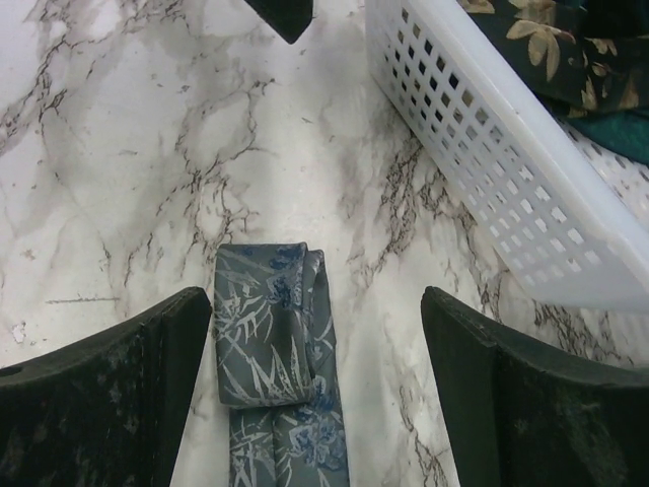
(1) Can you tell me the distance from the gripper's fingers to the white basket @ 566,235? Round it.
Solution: I'd put it at 10 centimeters.
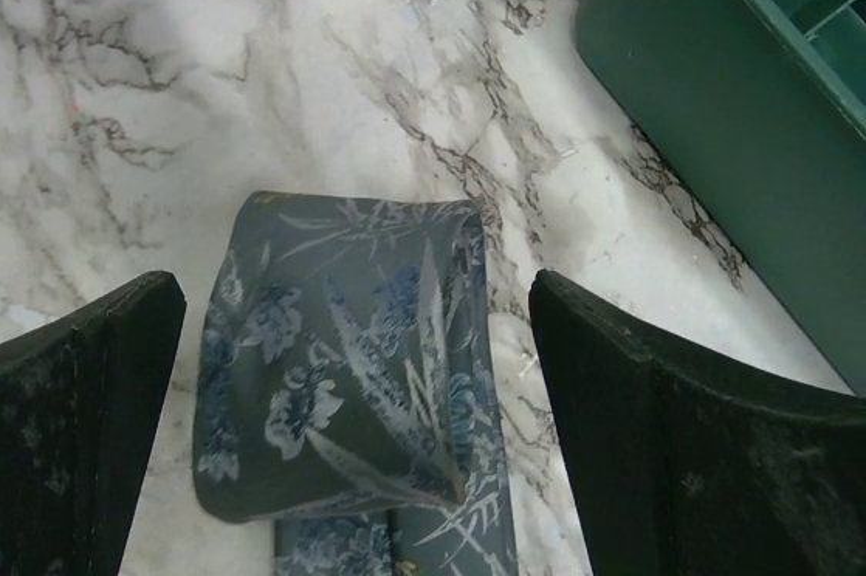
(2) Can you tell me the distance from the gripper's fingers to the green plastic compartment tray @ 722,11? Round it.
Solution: I'd put it at 12 centimeters.
